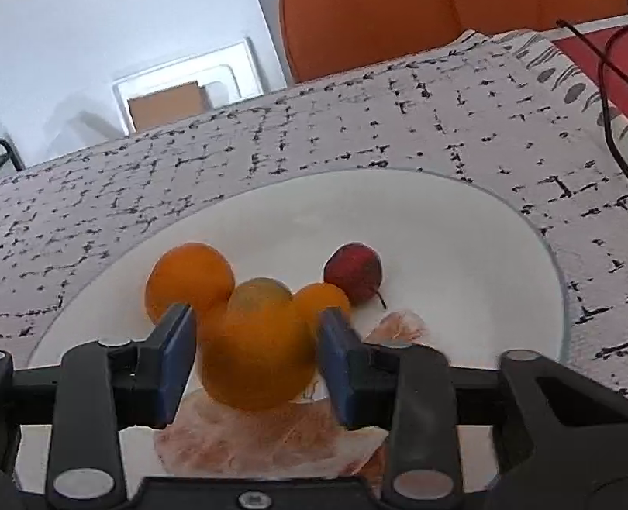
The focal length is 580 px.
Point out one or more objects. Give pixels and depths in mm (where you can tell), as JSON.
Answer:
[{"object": "plate", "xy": [509, 225], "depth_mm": 207}, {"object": "yellowish fruit", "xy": [262, 290]}, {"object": "pinkish foam net", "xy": [262, 439]}, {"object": "orange", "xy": [257, 353], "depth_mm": 140}]

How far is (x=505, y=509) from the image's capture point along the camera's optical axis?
0.06 metres

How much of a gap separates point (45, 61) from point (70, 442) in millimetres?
1931

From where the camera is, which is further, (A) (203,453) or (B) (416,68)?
(B) (416,68)

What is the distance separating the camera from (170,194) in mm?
399

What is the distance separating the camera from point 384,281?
246 mm

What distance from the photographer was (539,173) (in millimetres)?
291

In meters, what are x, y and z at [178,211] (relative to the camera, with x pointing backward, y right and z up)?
(-0.369, -0.088, 0.027)

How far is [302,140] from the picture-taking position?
403mm

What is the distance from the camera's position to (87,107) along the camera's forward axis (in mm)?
1767

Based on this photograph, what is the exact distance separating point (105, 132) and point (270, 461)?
1.81 metres

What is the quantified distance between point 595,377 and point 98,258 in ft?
0.94

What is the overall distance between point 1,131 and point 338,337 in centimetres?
207.5

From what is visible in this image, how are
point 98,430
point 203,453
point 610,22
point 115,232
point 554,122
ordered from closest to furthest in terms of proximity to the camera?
point 98,430, point 203,453, point 554,122, point 115,232, point 610,22

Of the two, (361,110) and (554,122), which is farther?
(361,110)

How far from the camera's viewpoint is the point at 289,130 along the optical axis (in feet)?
1.38

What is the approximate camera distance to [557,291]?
0.17 m

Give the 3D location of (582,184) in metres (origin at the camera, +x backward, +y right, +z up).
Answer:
(-0.270, 0.137, 0.032)
